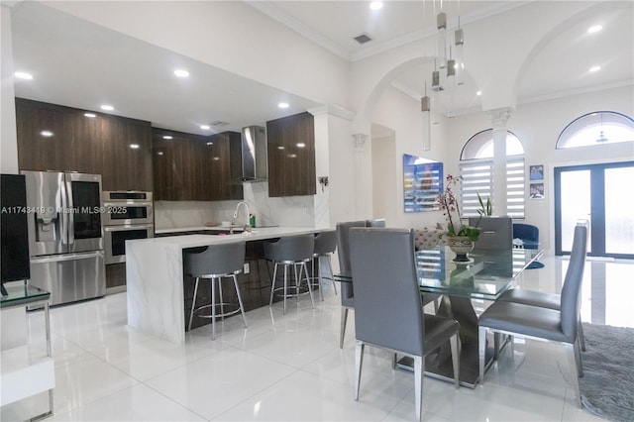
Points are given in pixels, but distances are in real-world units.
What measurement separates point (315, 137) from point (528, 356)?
361 cm

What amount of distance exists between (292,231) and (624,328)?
349 centimetres

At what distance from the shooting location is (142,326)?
3465mm

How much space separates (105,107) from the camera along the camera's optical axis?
4.79 m

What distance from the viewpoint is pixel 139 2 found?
2838 millimetres

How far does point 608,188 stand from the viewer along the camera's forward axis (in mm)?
6980

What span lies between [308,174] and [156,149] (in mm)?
2986

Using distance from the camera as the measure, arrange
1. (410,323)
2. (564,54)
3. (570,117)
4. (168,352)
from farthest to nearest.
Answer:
(570,117), (564,54), (168,352), (410,323)

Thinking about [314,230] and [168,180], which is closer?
[314,230]

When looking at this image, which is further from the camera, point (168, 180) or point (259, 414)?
point (168, 180)

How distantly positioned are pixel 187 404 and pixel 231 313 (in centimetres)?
139

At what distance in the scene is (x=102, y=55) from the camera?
3.13m

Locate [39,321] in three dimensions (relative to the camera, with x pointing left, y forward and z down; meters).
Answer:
(3.17, 3.81, 1.26)

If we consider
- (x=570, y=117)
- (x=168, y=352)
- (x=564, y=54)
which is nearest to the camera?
(x=168, y=352)

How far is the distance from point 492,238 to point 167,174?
5384mm

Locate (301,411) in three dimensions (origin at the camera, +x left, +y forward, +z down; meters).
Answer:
(0.09, 2.01, 1.20)

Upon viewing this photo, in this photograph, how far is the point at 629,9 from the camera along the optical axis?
4168 millimetres

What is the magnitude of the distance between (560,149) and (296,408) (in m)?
8.09

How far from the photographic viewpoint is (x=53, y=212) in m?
4.30

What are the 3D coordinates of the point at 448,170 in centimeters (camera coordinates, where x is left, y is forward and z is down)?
(-347, 884, -106)

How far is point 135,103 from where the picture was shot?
4617mm

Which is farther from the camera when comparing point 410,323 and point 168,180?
point 168,180

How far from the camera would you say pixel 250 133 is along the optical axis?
5.88m
